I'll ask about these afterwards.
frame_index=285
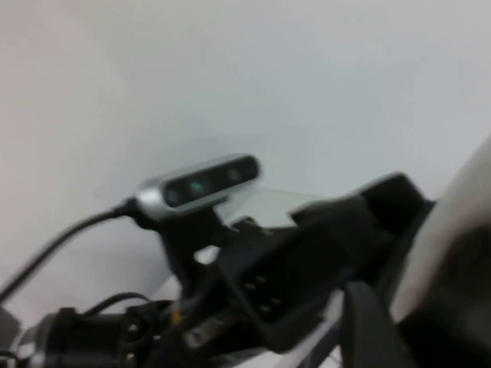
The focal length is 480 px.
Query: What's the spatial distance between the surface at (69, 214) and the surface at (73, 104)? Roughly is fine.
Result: Somewhere around 25 cm.
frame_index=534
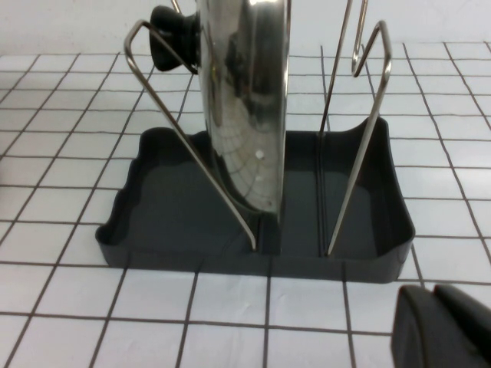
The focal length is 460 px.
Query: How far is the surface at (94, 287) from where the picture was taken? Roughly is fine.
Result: It's 31 cm away.
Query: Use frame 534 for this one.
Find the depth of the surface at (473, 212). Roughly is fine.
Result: I'd estimate 36 cm.
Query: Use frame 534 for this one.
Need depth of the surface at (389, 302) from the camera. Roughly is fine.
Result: It's 30 cm away.
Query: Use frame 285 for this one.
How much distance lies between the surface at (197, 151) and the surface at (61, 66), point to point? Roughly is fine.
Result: Around 35 cm.
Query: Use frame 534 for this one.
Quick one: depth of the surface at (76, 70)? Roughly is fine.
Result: About 53 cm.
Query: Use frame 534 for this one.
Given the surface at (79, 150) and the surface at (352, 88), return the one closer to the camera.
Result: Closer: the surface at (79, 150)
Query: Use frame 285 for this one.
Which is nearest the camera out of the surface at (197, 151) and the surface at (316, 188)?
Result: The closer one is the surface at (316, 188).
